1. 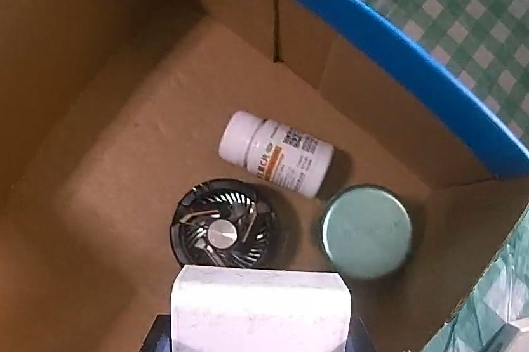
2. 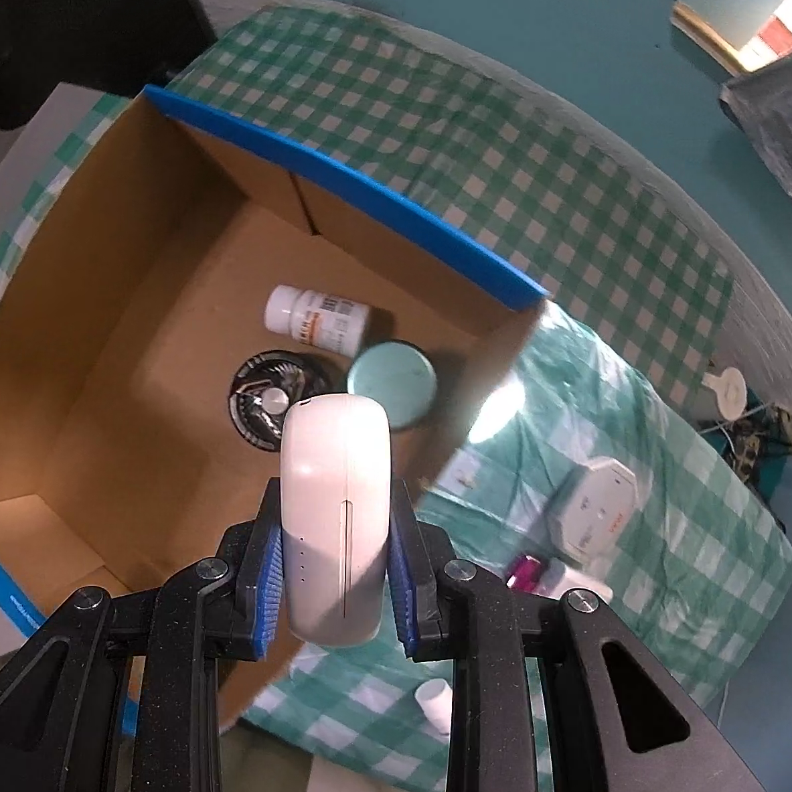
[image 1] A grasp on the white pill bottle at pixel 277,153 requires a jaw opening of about 0.031 metres.
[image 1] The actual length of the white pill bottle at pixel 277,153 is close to 0.058 metres.
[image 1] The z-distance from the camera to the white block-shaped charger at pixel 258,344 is 0.108 metres.
